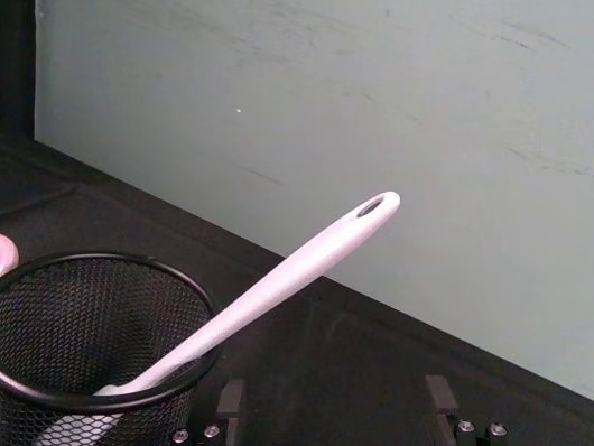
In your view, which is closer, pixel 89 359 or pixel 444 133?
pixel 89 359

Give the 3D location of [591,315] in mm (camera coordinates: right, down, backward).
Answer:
(452, 142, -663)

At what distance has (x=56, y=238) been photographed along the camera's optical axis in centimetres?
36.5

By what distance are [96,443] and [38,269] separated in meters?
0.077

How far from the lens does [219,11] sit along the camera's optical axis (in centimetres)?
68.8

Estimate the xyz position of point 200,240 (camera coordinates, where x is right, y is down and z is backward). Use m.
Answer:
(-0.092, 0.017, -0.422)

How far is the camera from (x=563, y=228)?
24.92 inches

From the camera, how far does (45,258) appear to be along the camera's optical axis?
188 mm

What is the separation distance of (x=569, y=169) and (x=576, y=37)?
171 mm

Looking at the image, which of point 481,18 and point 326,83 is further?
point 326,83

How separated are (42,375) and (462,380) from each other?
309mm

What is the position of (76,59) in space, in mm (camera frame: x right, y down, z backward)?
(-398, -295, -802)

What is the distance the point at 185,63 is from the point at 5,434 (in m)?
0.679

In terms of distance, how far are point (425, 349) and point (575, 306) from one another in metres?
0.425

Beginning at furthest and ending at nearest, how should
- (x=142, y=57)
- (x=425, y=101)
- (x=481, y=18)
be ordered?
1. (x=142, y=57)
2. (x=425, y=101)
3. (x=481, y=18)

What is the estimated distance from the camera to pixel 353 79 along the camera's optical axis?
0.657 metres

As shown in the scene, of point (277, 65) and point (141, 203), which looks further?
point (277, 65)

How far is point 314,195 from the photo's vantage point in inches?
29.16

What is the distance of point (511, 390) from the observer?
372 mm

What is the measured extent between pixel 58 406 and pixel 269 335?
21.9 centimetres

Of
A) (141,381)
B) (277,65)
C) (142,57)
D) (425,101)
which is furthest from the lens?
(142,57)

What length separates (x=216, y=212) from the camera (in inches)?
32.01

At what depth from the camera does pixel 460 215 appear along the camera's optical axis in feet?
2.214
